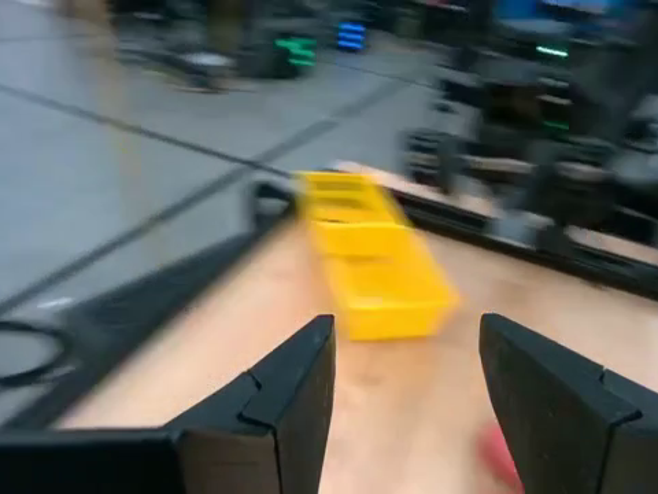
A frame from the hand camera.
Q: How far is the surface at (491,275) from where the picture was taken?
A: 22.9 inches.
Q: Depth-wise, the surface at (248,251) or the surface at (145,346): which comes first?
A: The surface at (145,346).
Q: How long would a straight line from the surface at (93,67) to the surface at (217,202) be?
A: 111.1 inches.
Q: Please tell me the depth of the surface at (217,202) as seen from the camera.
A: 95.3 inches.
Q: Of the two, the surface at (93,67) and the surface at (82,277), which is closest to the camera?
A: The surface at (82,277).
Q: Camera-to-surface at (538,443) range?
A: 2.9 inches.
